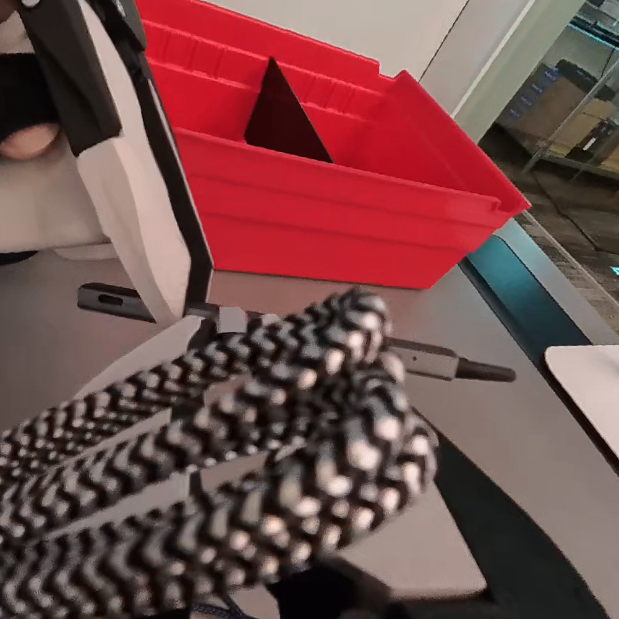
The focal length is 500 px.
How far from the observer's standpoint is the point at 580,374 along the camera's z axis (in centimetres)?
48.0

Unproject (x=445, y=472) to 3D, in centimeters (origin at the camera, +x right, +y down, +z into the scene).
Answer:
(2.2, 2.8, 8.4)

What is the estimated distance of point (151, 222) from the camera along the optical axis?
0.140 metres

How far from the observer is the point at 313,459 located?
0.038 meters

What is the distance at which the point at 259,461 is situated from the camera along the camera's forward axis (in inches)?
3.16

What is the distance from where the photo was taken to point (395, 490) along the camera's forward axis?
38mm

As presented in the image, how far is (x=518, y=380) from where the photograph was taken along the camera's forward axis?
432 millimetres

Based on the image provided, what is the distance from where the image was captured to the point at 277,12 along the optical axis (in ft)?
9.294

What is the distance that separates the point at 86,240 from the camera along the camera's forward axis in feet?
0.467

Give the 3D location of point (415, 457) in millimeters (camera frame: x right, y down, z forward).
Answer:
(8, 12, 39)

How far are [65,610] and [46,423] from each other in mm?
19

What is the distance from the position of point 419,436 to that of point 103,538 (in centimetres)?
2.8

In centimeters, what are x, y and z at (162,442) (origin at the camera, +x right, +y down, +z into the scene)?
(-1.3, 1.2, 4.2)

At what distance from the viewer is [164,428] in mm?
42
